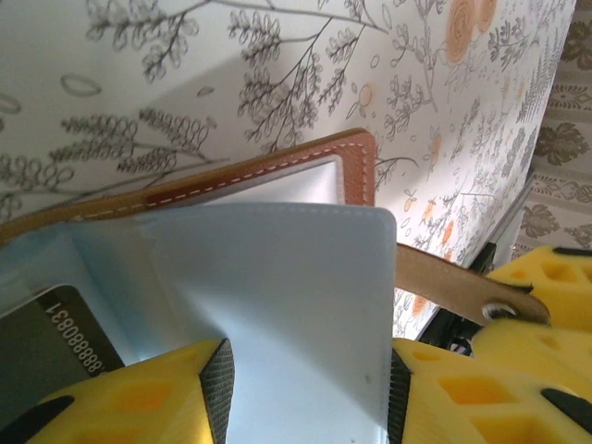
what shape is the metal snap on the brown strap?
round
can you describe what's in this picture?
yellow gripper fingers are around a brown-trimmed wallet or case with a clear plastic sleeve and a dark card, on a white cloth with a botanical print.
Estimate how far from the lens the dark credit card seen at (55, 343) is. (Unit: centimetres) No need to be exact.
About 8 cm.
Distance from camera: which is greater, pixel (66, 77) or pixel (266, 29)?
It's pixel (266, 29).
how about pixel (96, 224), is it farther than 16 cm from the camera
Write 1 for yes and 0 for no.
0
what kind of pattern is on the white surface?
leafy branches and plants
